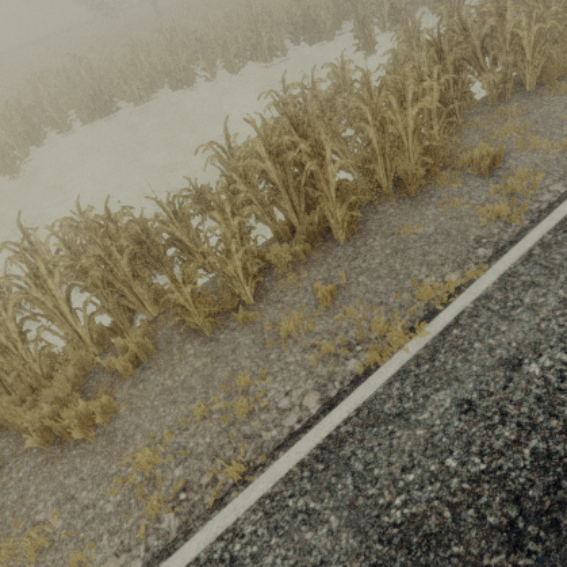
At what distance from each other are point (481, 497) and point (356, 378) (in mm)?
1623

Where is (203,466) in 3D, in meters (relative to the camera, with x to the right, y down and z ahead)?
(-0.79, 1.83, 4.54)

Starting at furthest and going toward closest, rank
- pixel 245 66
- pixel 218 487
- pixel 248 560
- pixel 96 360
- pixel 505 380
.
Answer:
pixel 245 66
pixel 96 360
pixel 218 487
pixel 505 380
pixel 248 560

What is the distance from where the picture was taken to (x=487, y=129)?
7.77 metres

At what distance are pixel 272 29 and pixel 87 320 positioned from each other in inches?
541

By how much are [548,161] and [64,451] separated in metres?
7.82

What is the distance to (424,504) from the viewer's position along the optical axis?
348 centimetres

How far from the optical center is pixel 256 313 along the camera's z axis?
5789 millimetres

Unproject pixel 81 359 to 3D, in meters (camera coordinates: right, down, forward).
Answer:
(-2.65, 0.98, 5.92)

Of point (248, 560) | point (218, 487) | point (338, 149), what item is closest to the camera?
point (248, 560)

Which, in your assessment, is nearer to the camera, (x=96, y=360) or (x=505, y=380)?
(x=505, y=380)

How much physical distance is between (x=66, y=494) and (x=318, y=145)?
16.1 ft

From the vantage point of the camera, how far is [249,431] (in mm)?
4648

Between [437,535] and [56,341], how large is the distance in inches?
282

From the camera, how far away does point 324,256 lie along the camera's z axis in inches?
253

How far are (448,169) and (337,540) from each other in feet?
19.0

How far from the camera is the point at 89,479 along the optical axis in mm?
4827

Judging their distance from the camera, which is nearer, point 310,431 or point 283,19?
point 310,431

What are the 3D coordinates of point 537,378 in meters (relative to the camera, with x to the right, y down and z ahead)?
(2.34, 0.86, 3.92)

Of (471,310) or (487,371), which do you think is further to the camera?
(471,310)

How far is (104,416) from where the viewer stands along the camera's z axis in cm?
528

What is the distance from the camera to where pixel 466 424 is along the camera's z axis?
3.83 meters

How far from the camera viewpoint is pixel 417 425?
3.97 m
